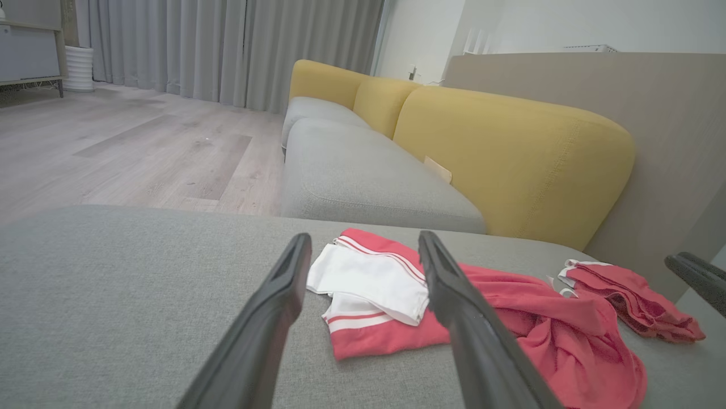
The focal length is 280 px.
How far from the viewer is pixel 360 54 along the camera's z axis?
3425 millimetres

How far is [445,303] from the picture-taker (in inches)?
3.05

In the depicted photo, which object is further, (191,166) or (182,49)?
(182,49)

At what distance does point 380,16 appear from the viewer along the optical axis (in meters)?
3.278

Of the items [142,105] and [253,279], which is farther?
[142,105]

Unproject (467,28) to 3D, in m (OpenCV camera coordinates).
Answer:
(0.655, -1.187, 1.700)

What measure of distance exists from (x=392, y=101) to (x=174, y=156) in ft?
4.281

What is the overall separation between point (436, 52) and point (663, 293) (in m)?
1.883

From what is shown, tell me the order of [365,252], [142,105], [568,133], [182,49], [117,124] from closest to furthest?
[365,252]
[568,133]
[117,124]
[142,105]
[182,49]

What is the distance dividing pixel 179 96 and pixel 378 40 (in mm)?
2418

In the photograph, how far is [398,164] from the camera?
3.187 ft

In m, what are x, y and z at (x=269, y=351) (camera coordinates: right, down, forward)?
(-0.022, 0.031, 0.064)

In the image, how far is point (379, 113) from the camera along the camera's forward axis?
6.299 ft

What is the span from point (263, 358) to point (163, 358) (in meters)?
0.202

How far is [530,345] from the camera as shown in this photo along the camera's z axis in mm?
274

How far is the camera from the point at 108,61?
2.832 meters

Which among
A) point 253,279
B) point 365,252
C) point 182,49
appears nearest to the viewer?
point 253,279

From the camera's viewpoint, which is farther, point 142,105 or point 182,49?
point 182,49

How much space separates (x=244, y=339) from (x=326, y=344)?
198mm

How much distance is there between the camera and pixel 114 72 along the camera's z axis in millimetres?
2893

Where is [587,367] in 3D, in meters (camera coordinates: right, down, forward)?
(0.210, 0.141, 0.249)

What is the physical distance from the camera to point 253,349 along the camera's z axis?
0.061 meters

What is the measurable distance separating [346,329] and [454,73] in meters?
1.882
